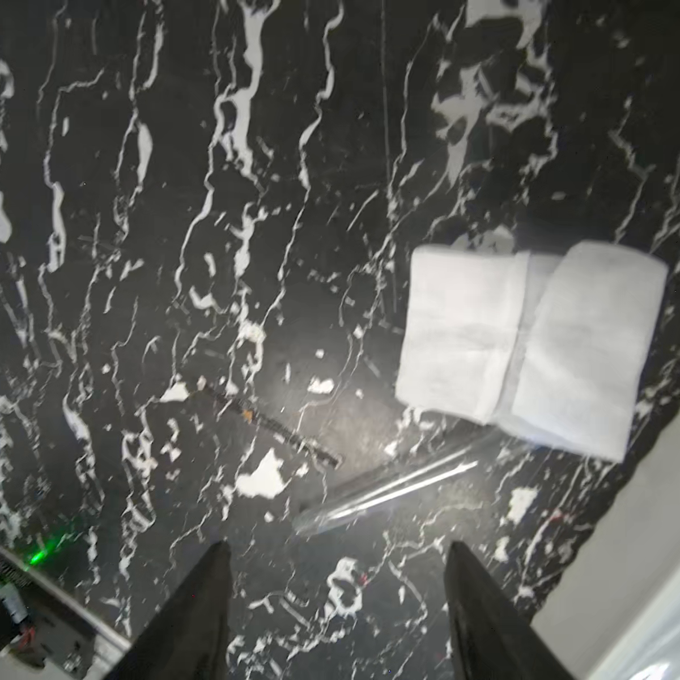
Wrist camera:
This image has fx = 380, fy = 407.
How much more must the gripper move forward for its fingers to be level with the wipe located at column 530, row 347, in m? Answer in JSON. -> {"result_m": 0.081}
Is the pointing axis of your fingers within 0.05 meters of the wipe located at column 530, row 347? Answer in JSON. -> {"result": false}
